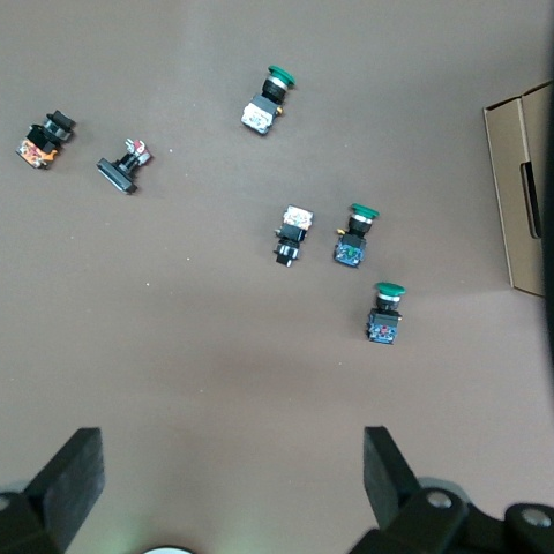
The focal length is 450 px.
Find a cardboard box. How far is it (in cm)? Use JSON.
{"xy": [517, 120], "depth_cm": 50.8}
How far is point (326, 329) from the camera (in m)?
0.623
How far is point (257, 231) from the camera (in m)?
0.604
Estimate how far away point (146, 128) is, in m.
0.587
